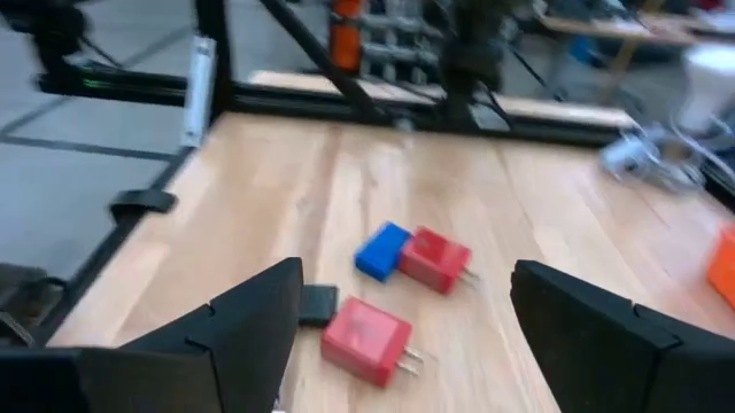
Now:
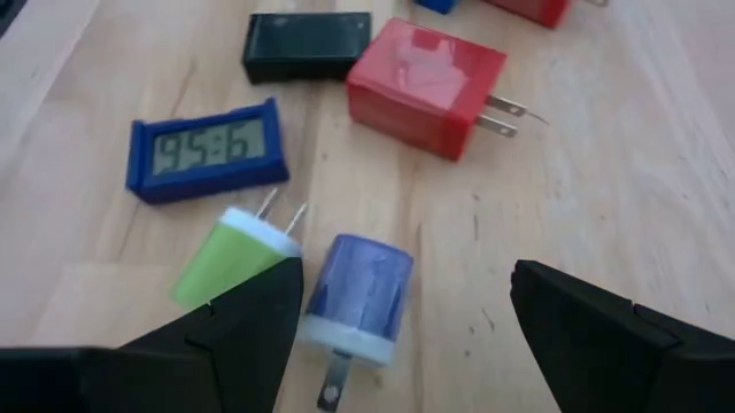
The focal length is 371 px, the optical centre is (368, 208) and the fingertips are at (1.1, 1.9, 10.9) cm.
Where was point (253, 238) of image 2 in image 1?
out of view
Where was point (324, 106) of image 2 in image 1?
[304, 345]
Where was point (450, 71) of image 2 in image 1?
[380, 335]
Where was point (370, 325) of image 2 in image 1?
out of view
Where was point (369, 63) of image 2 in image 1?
[334, 329]
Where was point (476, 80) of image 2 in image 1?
[395, 342]
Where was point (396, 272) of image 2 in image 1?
out of view
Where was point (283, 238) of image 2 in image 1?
out of view
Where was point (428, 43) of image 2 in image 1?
[369, 316]
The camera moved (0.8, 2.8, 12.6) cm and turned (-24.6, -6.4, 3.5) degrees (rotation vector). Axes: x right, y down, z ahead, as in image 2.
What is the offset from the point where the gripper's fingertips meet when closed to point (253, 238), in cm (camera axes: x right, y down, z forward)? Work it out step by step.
In image 1: out of view, so can't triangulate
Depth ≈ 11.2 cm
Right of the camera = (x - centre x) · depth / focal length = (253 - 368) · 11.2 / 371 = -3.5 cm
Down from the camera = (y - centre y) · depth / focal length = (238 - 208) · 11.2 / 371 = 0.9 cm
From the fingertips = (right, down, depth) - fingertips = (-3.5, 0.9, 11.2) - (1.1, 1.9, 10.9) = (-4.6, -1.0, 0.3) cm
If I closed now, would that point be between the fingertips? maybe
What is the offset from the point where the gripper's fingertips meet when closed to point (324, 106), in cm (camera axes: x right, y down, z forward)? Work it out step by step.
In image 1: (304, 345)
Lens distortion: small
Corrected for the turn = (304, 345) rotated by (24.6, 6.4, -3.5) degrees = (352, 181)
Disparity in y = 181 - 106 = 75 px
Pixels from centre = 181 - 208 = -27 px
Depth = (focal length · move down - pixels from centre · move ahead) / disparity = (371 · 2.8 - (-27) · 12.6) / 75 = (1038.8 - (-340.2)) / 75 = 1379 / 75 = 18.4 cm
Right of the camera = (x - centre x) · depth / focal length = (324 - 368) · 18.4 / 371 = -2.2 cm
Down from the camera = (y - centre y) · depth / focal length = (106 - 208) · 18.4 / 371 = -5.1 cm
From the fingertips = (right, down, depth) - fingertips = (-2.2, -5.1, 18.4) - (1.1, 1.9, 10.9) = (-3.3, -7.0, 7.5) cm
If I closed now, would that point be between the fingertips? no
